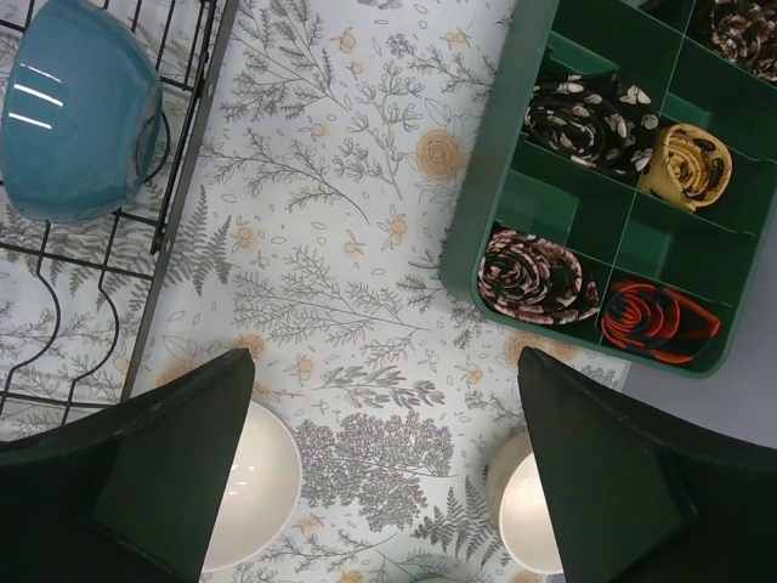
The white bowl near x=262, y=491 lies roughly 9.3 inches from the fingertips.
The straight-line distance between the gripper tips and the green plastic compartment tray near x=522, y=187 is 11.6 inches.
